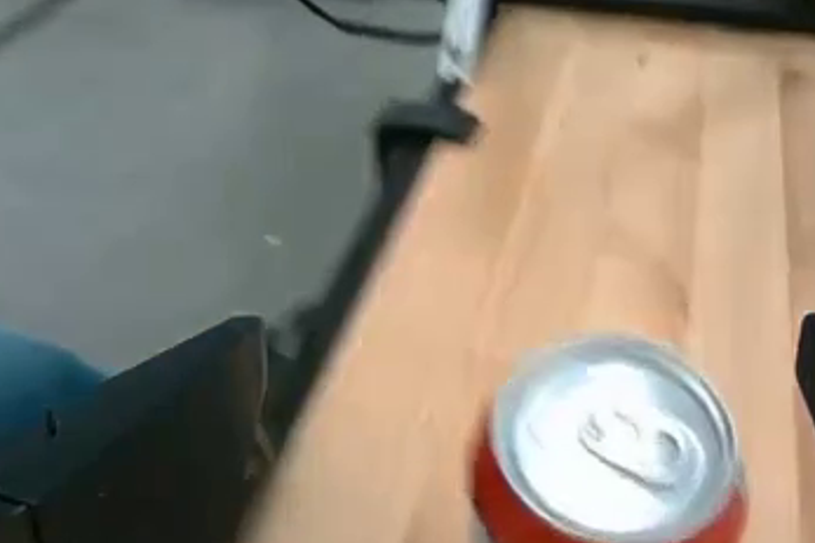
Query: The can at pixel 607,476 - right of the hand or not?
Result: Yes.
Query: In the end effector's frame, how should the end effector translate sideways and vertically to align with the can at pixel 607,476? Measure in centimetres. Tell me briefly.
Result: The gripper should go 1.8cm right and 5.3cm down.
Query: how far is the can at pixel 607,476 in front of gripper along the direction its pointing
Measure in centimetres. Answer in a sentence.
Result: Measured along the approach axis, the fingertips are short of the can at pixel 607,476 by 3.6cm.
